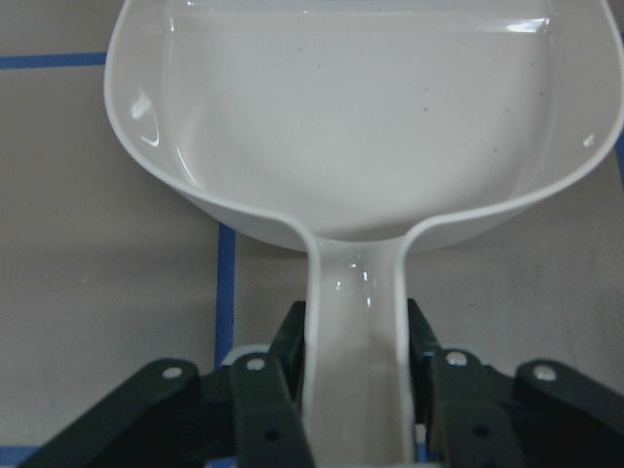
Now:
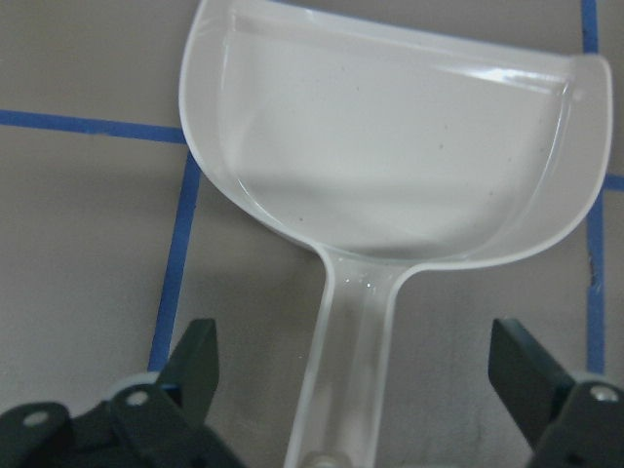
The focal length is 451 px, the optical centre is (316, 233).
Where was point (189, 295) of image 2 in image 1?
hidden
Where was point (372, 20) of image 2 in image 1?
out of view
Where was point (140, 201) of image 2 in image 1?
hidden
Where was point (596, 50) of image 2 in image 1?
out of view
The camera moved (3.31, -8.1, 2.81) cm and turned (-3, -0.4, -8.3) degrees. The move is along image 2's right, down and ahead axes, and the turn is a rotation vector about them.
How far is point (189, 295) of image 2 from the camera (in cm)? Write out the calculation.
Match in image 1: hidden, so can't triangulate
Depth ≈ 26.0 cm
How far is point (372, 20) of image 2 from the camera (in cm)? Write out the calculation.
Match in image 1: out of view, so can't triangulate
Depth ≈ 31.3 cm
